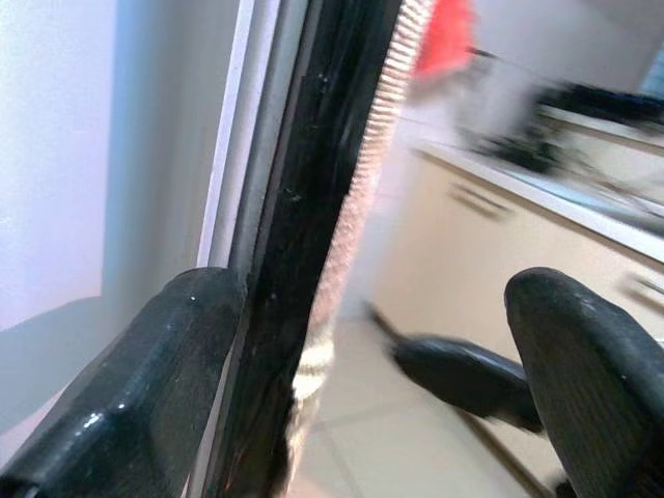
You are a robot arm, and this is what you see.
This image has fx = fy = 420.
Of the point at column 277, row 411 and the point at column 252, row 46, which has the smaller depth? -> point at column 252, row 46
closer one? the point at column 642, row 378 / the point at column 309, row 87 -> point at column 642, row 378
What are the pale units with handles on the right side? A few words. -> Cabinets under a counter
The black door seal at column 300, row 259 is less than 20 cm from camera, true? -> Yes
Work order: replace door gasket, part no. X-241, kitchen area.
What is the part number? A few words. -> X-241
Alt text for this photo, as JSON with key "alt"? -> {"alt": "Close-up of a black vertical edge between dark gripper fingers, with blurry pale cabinets and a light floor behind"}
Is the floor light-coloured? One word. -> Yes
